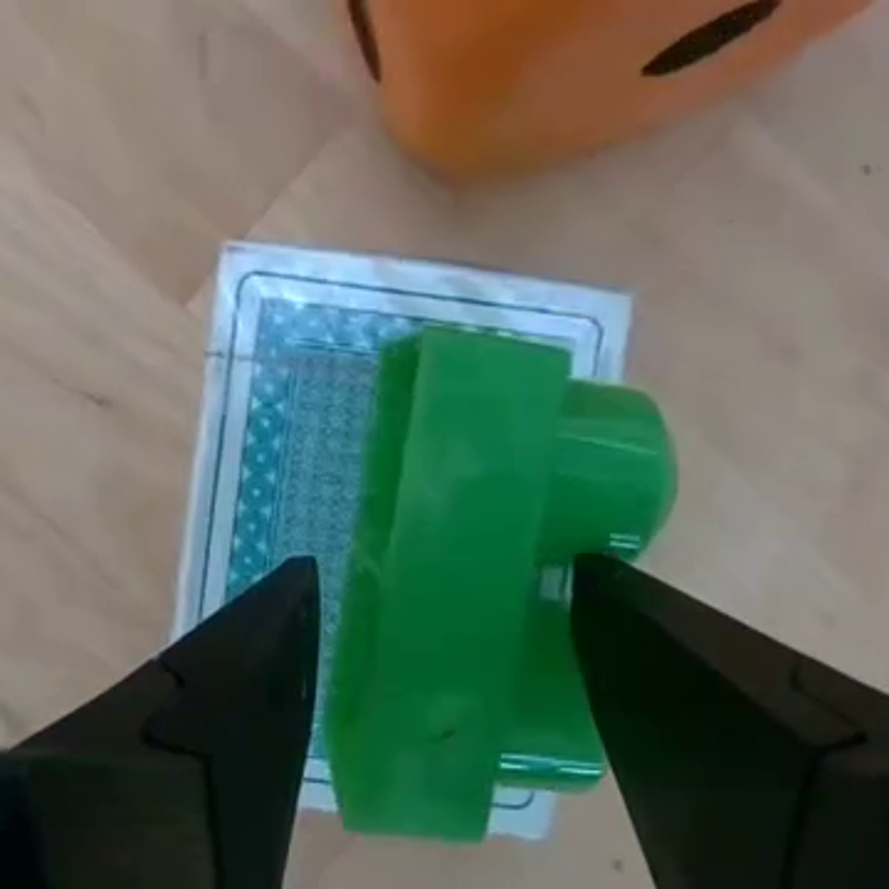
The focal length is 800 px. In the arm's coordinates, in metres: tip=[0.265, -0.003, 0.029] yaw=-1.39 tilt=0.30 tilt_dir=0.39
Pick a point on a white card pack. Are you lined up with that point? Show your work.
White card pack: pixel (277, 393)
Going straight down, the gripper lands at: (445, 581)
Gap right in the image ~ -0.026 m
Gap up in the image ~ 0.025 m
Image right, in the arm's axes = (cos(yaw), sin(yaw)) = (cos(-1.39), sin(-1.39)) = (0.180, -0.984)
Image up, in the arm's axes = (-sin(yaw), cos(yaw)) = (0.984, 0.180)
Move = gap right * image right + gap up * image up = -0.026 * (0.180, -0.984) + 0.025 * (0.984, 0.180) = (0.020, 0.030) m
Target = tip + move = (0.265, -0.003) + (0.020, 0.030) = (0.285, 0.027) m
Length of the move = sqrt(0.020**2 + 0.030**2) = 0.036 m
Lined up (within 0.02 m)? 0.036 >= 0.02, so no
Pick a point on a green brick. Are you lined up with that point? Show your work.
Green brick: pixel (475, 581)
Going straight down, the gripper lands at: (445, 581)
Gap right in the image ~ 0.003 m
Gap up in the image ~ 0.002 m
Image right, in the arm's axes = (cos(yaw), sin(yaw)) = (cos(-1.39), sin(-1.39)) = (0.180, -0.984)
Image up, in the arm's axes = (-sin(yaw), cos(yaw)) = (0.984, 0.180)
Move = gap right * image right + gap up * image up = 0.003 * (0.180, -0.984) + 0.002 * (0.984, 0.180) = (0.003, -0.003) m
Target = tip + move = (0.265, -0.003) + (0.003, -0.003) = (0.268, -0.006) m
Length of the move = sqrt(0.003**2 + (-0.003)**2) = 0.004 m
Lined up (within 0.02 m)? 0.004 < 0.02, so yes
